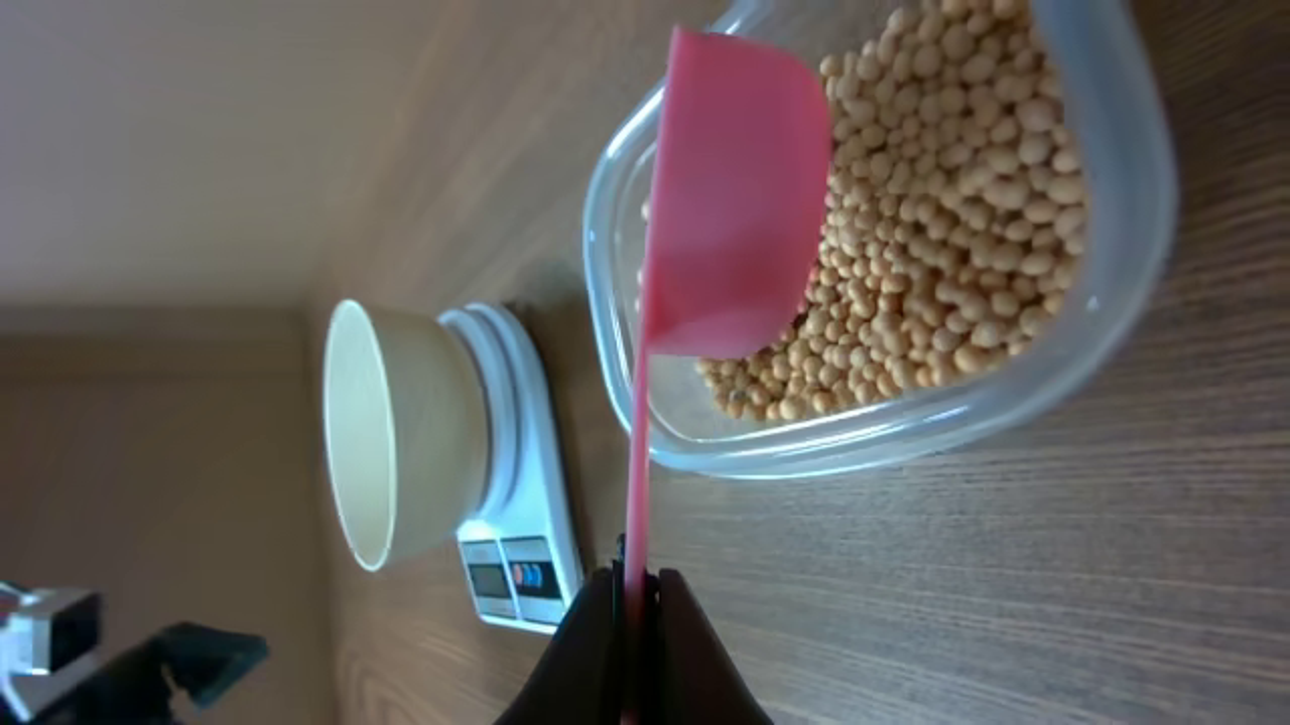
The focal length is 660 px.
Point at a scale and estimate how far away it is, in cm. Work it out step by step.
Location: (517, 546)
Edges: (473, 304), (533, 630)
Apparent size = sqrt((533 - 473)^2 + (630 - 304)^2) = 331 px
True size ≈ 21.4 cm
Distance = focal length * true size / apparent size = 660 * 21.4 / 331 = 42.7 cm
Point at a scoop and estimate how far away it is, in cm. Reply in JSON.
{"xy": [746, 141], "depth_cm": 12.0}
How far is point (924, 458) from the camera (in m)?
0.21
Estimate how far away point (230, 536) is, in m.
1.00
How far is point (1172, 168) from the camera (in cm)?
10.8
